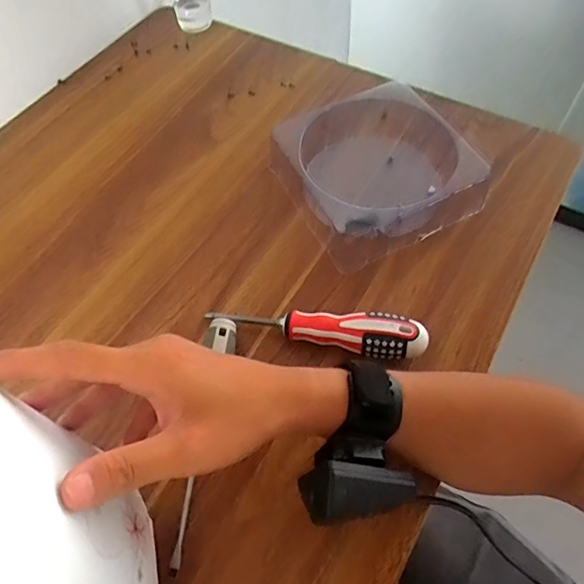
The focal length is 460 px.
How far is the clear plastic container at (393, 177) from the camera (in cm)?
47.7
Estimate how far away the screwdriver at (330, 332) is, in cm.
38.8
